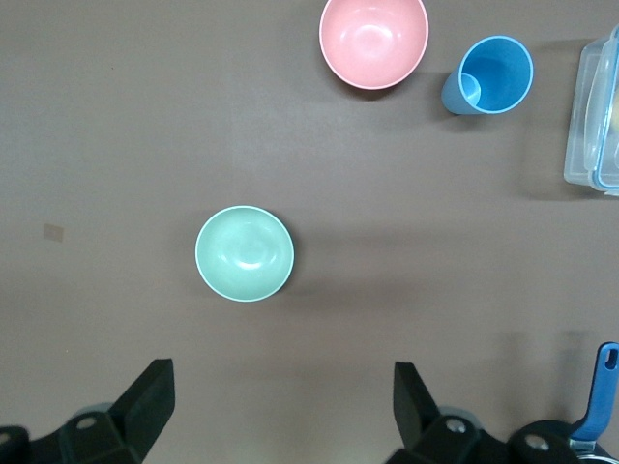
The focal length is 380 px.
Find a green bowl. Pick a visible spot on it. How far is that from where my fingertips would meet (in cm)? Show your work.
Where the fingertips would meet: pixel (287, 369), depth ~ 16.4 cm
Green bowl: pixel (244, 246), depth ~ 55.6 cm
Forward = object depth - fingertip depth = 55.6 - 16.4 = 39.2 cm
Right of the fingertips ~ -9.0 cm
Down from the fingertips ~ -4.1 cm
Distance = sqrt(forward**2 + right**2 + down**2) = sqrt(39.2**2 + (-9.0)**2 + (-4.1)**2) = 40.4 cm
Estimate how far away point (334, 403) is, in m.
0.60
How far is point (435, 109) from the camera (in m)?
0.52
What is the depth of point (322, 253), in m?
0.56
